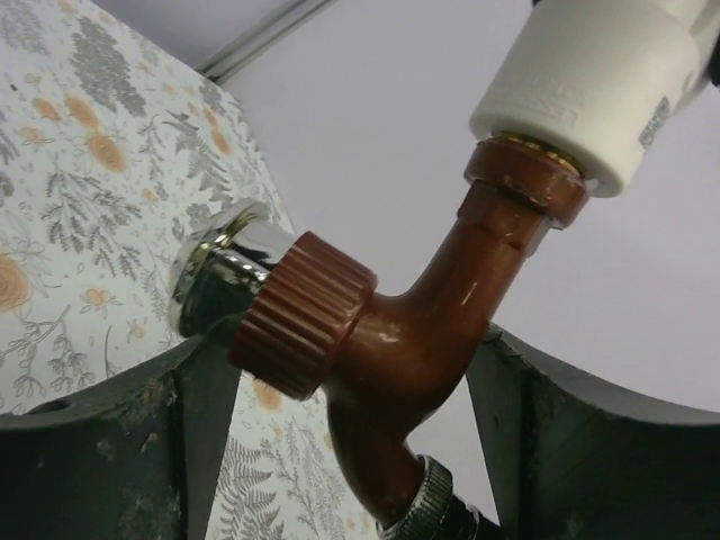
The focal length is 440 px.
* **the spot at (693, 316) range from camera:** 55.4 centimetres.
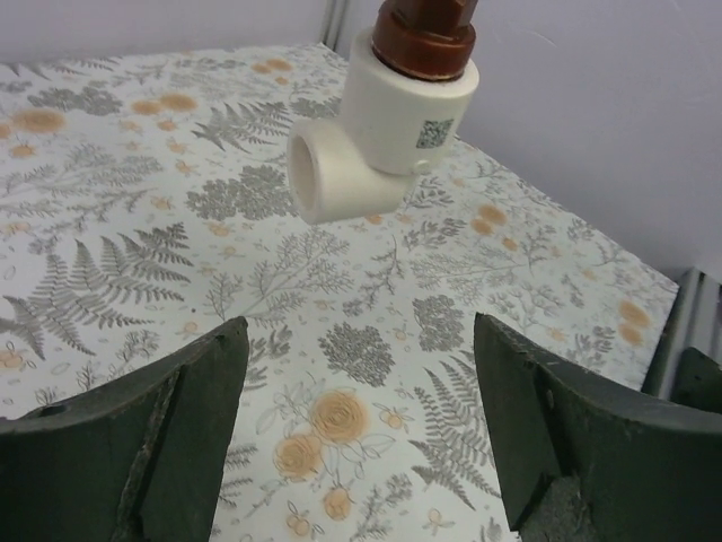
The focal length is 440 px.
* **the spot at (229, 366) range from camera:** 12.9 centimetres.
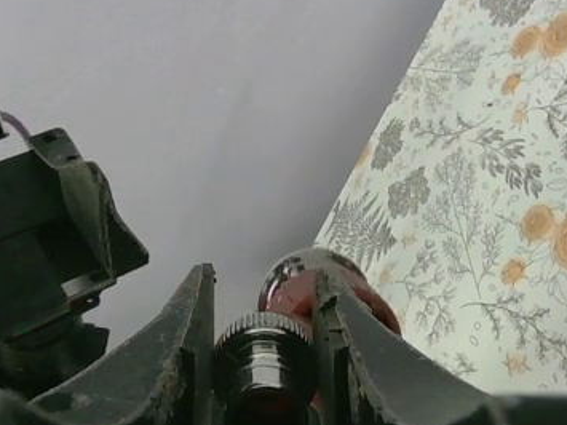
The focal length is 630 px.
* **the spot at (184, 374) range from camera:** 9.0 centimetres.
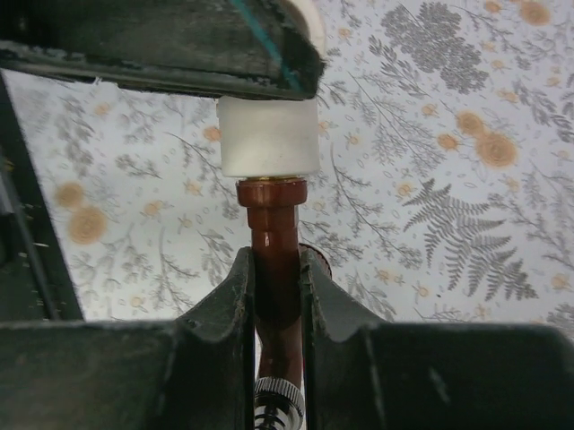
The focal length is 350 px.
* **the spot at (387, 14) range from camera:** 45.0 centimetres.
